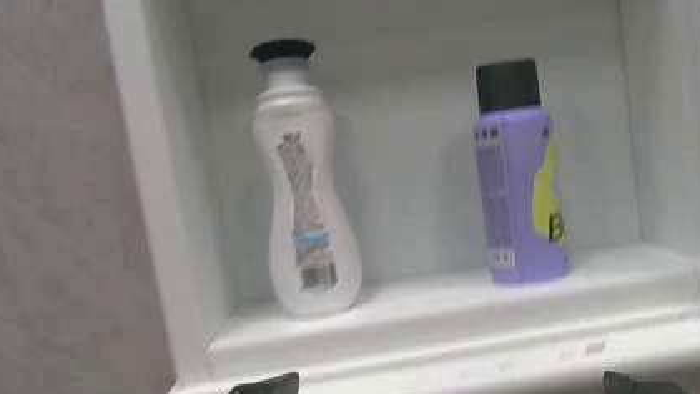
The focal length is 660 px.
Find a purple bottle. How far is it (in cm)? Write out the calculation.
Location: (517, 175)
Opposite edges: (502, 61), (532, 280)
Span in the image = sqrt((532 - 502)^2 + (280 - 61)^2) = 221 px
Physical span: about 11.7 cm
Distance from the camera = focal length * physical span / span in the image = 660 * 11.7 / 221 = 34.9 cm
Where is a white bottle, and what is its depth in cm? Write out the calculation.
Location: (300, 185)
Opposite edges: (289, 40), (321, 314)
Span in the image = sqrt((321 - 289)^2 + (314 - 40)^2) = 276 px
Physical span: about 14.5 cm
Distance from the camera = focal length * physical span / span in the image = 660 * 14.5 / 276 = 34.7 cm
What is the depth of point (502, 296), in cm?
33.1
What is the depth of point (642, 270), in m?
0.34
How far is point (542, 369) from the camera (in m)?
0.31
